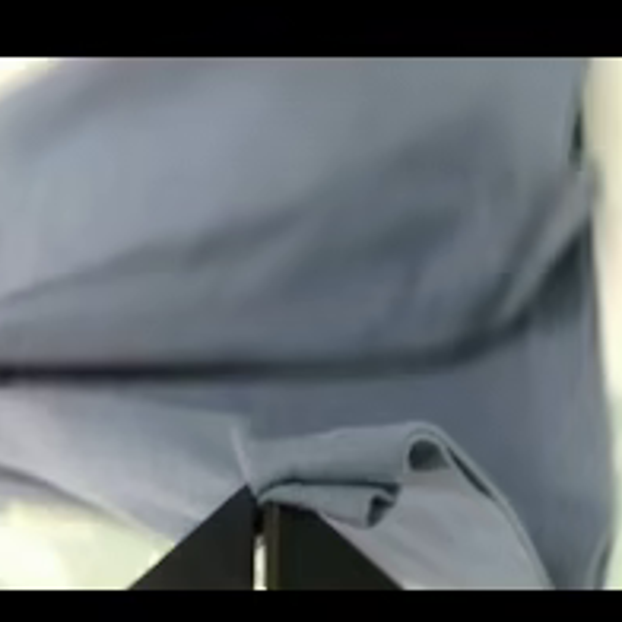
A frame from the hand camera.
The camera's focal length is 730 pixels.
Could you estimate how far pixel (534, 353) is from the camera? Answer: I'd say 229 mm.
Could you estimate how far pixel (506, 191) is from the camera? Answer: I'd say 222 mm.
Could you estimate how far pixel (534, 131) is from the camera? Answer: I'd say 212 mm.
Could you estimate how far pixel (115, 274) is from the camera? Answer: I'd say 324 mm.
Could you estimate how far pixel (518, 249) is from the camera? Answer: I'd say 224 mm.
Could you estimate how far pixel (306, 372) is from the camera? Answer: I'd say 278 mm.
